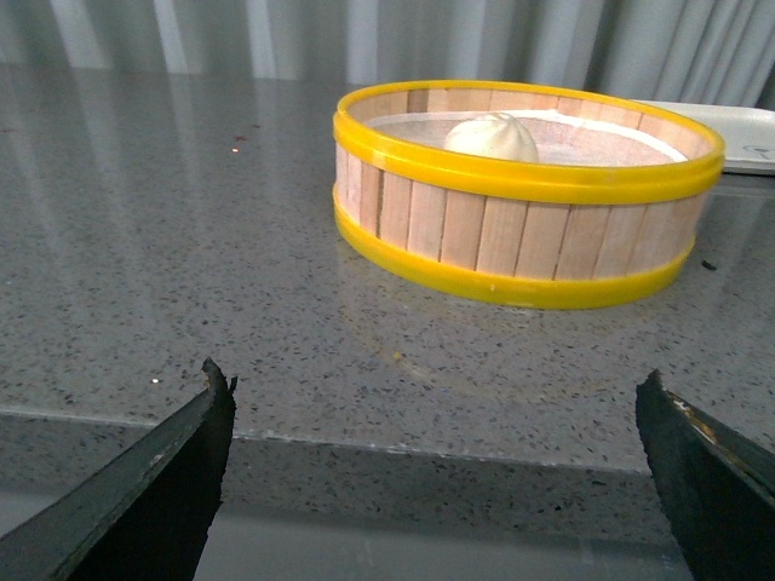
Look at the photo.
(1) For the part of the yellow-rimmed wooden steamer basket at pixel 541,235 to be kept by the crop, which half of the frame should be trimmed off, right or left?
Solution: left
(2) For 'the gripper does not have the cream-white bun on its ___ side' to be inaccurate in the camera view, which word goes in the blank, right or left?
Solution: right
